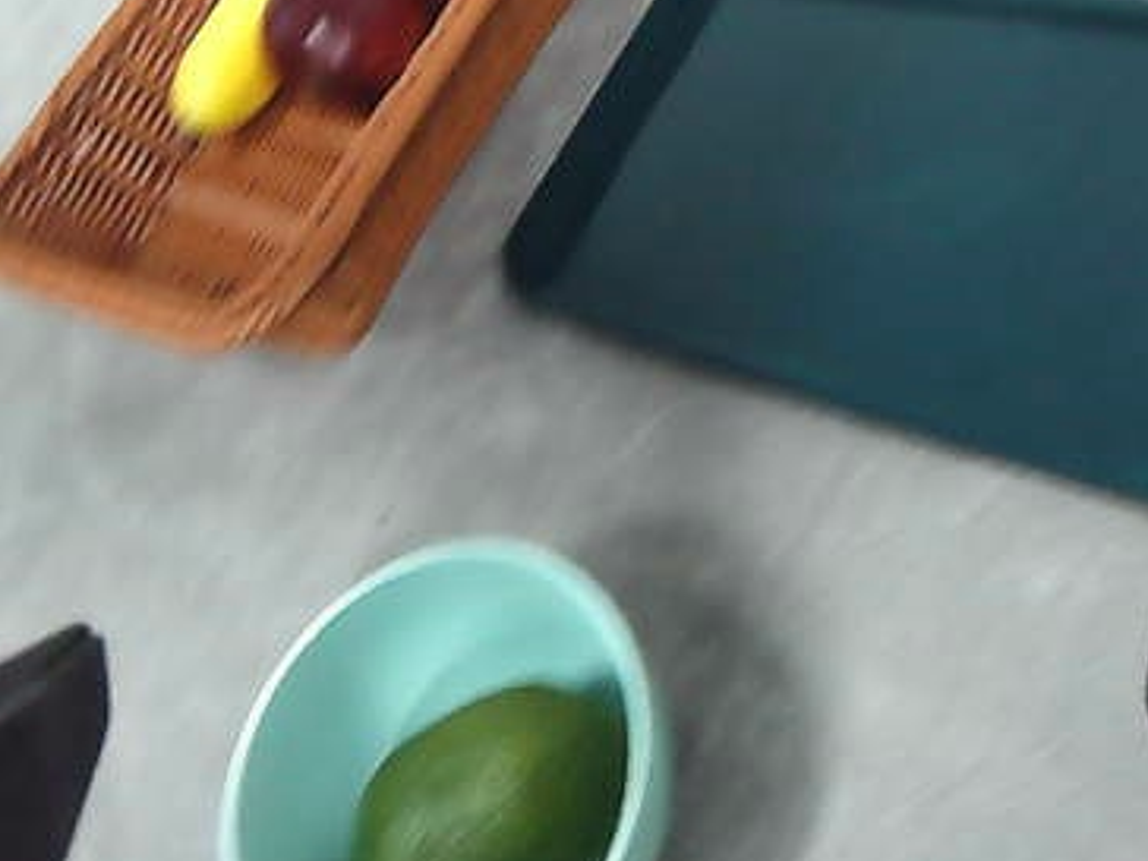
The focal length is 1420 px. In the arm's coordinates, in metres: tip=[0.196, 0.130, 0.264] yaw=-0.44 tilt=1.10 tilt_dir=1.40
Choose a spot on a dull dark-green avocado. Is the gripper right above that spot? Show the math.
Dull dark-green avocado: at (493, 812)
Where the gripper would land: below the image
Offset right in the image ≈ -0.135 m
Offset up in the image ≈ 0.067 m
Image right, in the arm's axes = (cos(yaw), sin(yaw)) = (cos(-0.44), sin(-0.44)) = (0.905, -0.426)
Image up, in the arm's axes = (-sin(yaw), cos(yaw)) = (0.426, 0.905)
Move = offset right · image right + offset up · image up = -0.135 · (0.905, -0.426) + 0.067 · (0.426, 0.905) = (-0.094, 0.118) m
Target = tip + move = (0.196, 0.130) + (-0.094, 0.118) = (0.102, 0.248) m
Distance to move = √((-0.094)² + 0.118²) = 0.151 m
Lined up (within 0.02 m)? 0.151 ≥ 0.02, so no
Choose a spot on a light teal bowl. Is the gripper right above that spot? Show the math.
Light teal bowl: at (294, 783)
Where the gripper would land: below the image
Offset right in the image ≈ -0.202 m
Offset up in the image ≈ 0.085 m
Image right, in the arm's axes = (cos(yaw), sin(yaw)) = (cos(-0.44), sin(-0.44)) = (0.905, -0.426)
Image up, in the arm's axes = (-sin(yaw), cos(yaw)) = (0.426, 0.905)
Move = offset right · image right + offset up · image up = -0.202 · (0.905, -0.426) + 0.085 · (0.426, 0.905) = (-0.147, 0.163) m
Target = tip + move = (0.196, 0.130) + (-0.147, 0.163) = (0.049, 0.293) m
Distance to move = √((-0.147)² + 0.163²) = 0.219 m
Lined up (within 0.02 m)? 0.219 ≥ 0.02, so no
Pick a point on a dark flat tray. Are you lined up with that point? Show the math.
Dark flat tray: at (1013, 219)
Where the gripper would land: below the image
Offset right in the image ≈ 0.010 m
Offset up in the image ≈ 0.232 m
Image right, in the arm's axes = (cos(yaw), sin(yaw)) = (cos(-0.44), sin(-0.44)) = (0.905, -0.426)
Image up, in the arm's axes = (-sin(yaw), cos(yaw)) = (0.426, 0.905)
Move = offset right · image right + offset up · image up = 0.010 · (0.905, -0.426) + 0.232 · (0.426, 0.905) = (0.108, 0.206) m
Target = tip + move = (0.196, 0.130) + (0.108, 0.206) = (0.304, 0.336) m
Distance to move = √(0.108² + 0.206²) = 0.233 m
Lined up (within 0.02 m)? 0.233 ≥ 0.02, so no
